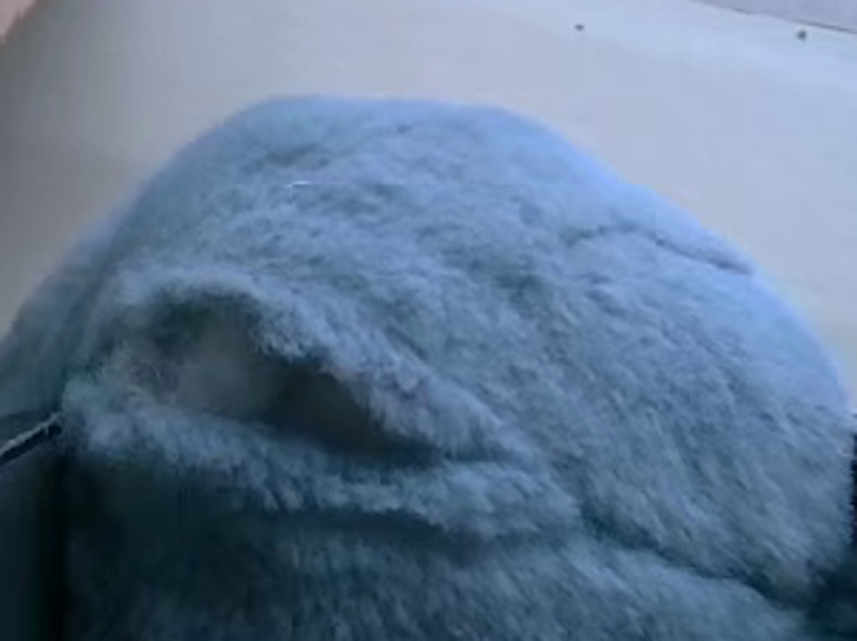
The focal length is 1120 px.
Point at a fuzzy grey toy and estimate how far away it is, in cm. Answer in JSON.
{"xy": [441, 494], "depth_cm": 7.5}
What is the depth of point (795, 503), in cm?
8.2
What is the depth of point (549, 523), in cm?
7.6
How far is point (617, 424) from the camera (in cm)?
7.9
